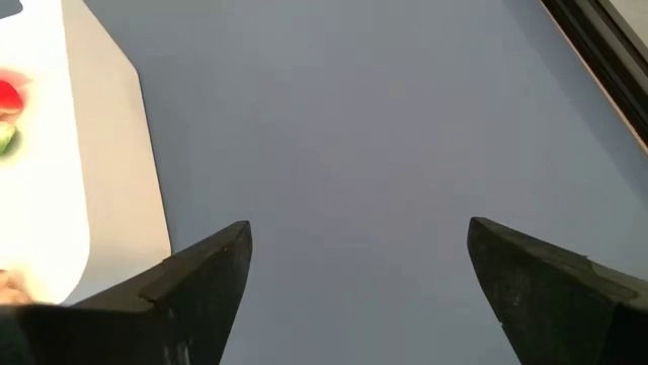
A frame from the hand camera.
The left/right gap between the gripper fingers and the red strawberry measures 9.1 inches to the left.
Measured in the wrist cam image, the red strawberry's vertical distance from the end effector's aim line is 1.0 inches up.
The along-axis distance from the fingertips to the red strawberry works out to 5.4 inches.
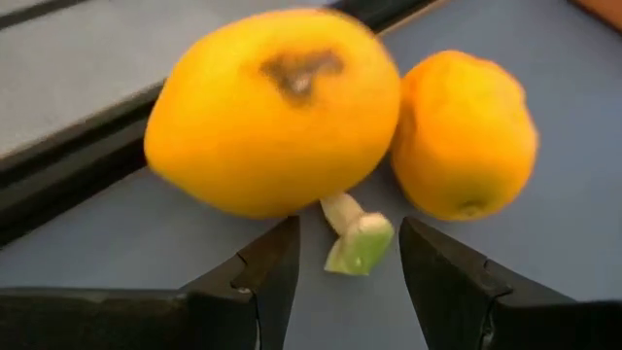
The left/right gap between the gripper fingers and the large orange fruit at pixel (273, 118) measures 0.8 inches to the left.
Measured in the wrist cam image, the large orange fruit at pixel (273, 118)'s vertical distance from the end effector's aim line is 1.7 inches up.
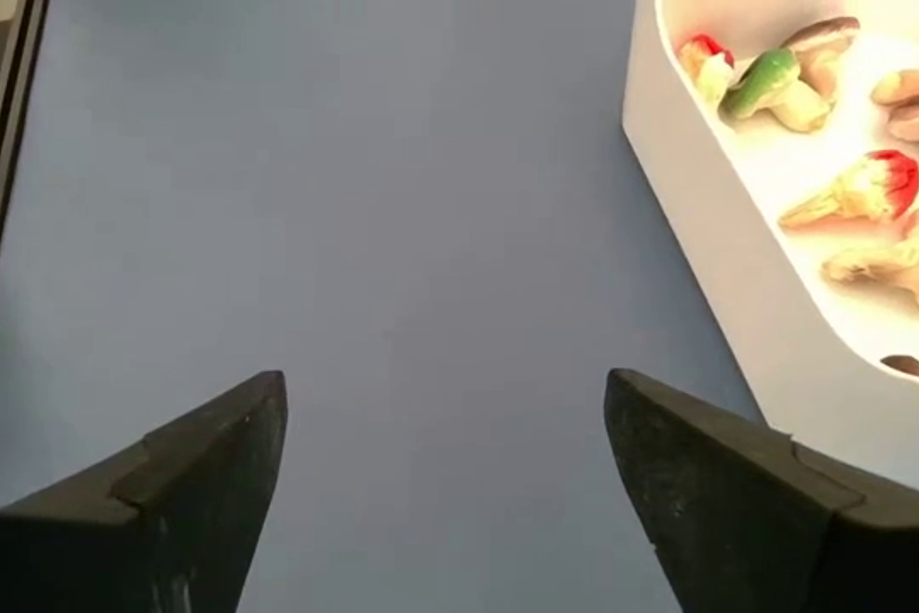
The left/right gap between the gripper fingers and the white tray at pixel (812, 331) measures 3.6 inches to the right.
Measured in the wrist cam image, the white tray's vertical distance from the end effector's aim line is 0.1 inches up.
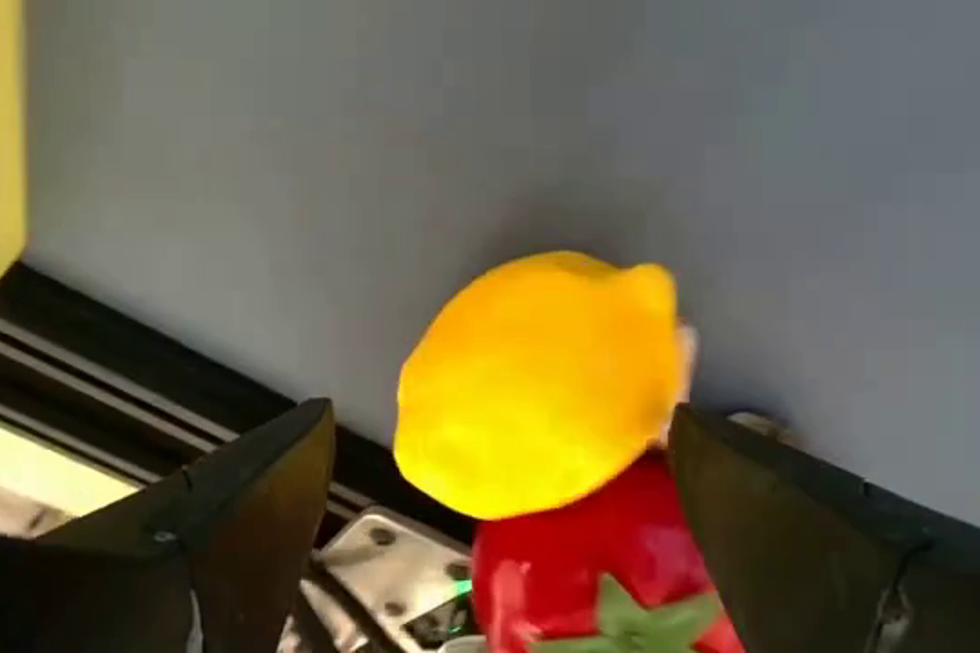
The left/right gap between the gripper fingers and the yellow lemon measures 0.3 inches to the right.
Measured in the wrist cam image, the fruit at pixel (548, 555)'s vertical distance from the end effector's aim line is 1.6 inches down.
